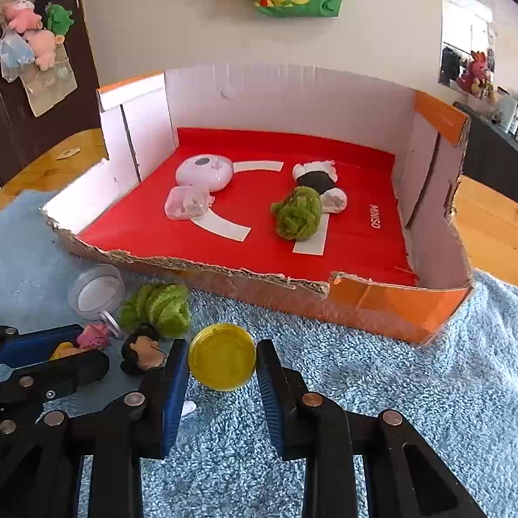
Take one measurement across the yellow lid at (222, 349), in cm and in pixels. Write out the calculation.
Physical size ≈ 3.1 cm
Opposite edges: (222, 323), (222, 390)
Apparent size = 390 - 323 = 67 px
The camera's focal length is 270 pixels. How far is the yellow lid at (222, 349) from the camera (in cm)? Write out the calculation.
Depth = focal length × physical size / apparent size = 270 × 3.1 / 67 = 12.5 cm
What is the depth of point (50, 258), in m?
0.208
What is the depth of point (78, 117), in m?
1.161
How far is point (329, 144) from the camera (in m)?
0.246
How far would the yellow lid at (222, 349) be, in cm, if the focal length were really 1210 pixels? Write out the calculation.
Depth = focal length × physical size / apparent size = 1210 × 3.1 / 67 = 56.0 cm
